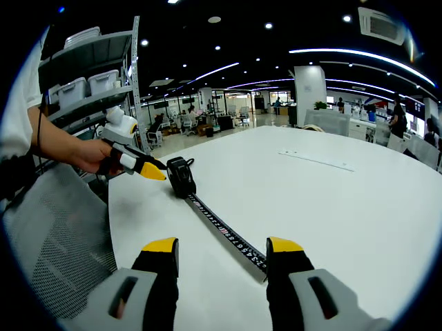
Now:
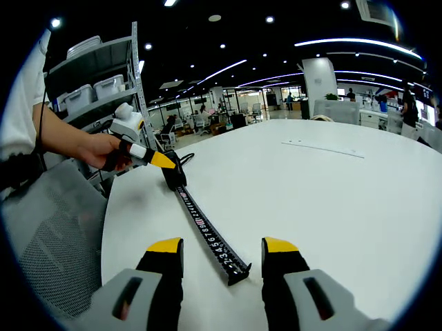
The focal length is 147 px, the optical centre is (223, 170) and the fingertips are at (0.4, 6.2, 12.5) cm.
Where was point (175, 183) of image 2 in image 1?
[186, 190]
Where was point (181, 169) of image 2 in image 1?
[191, 178]
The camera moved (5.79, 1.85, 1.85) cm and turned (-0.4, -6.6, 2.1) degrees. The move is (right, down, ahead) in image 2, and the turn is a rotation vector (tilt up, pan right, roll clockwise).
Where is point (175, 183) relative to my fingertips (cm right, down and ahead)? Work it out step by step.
Match in image 1: (186, 190)
Lens distortion: small
With the camera's turn undone = (186, 190) rotated by (0.4, 6.6, -2.1) degrees = (204, 190)
Disparity in x = 204 - 175 = 29 px
Pixels from centre = 204 - 223 = -19 px
Depth = (focal length * move right - pixels from centre * move ahead) / disparity = (147 * 5.79 - (-19) * 1.85) / 29 = (851.13 - (-35.15)) / 29 = 886.28 / 29 = 30.6 cm
Right of the camera: about -10.3 cm
Down from the camera: about 2.7 cm
Offset = (right, down, depth) - fingertips = (-10.3, 2.7, 30.6) - (0.4, 6.2, 12.5) = (-10.7, -3.5, 18.1) cm
Would closing now pinch that exact spot? no
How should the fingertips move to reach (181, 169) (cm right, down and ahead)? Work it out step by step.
Match in image 1: (191, 178)
Lens distortion: small
With the camera's turn undone = (191, 178) rotated by (0.4, 6.6, -2.1) degrees = (209, 178)
Disparity in x = 209 - 181 = 28 px
Pixels from centre = 209 - 223 = -14 px
Depth = (focal length * move right - pixels from centre * move ahead) / disparity = (147 * 5.79 - (-14) * 1.85) / 28 = (851.13 - (-25.9)) / 28 = 877.03 / 28 = 31.3 cm
Right of the camera: about -9.2 cm
Down from the camera: about -0.2 cm
Offset = (right, down, depth) - fingertips = (-9.2, -0.2, 31.3) - (0.4, 6.2, 12.5) = (-9.6, -6.4, 18.8) cm
Would closing now pinch that exact spot? no
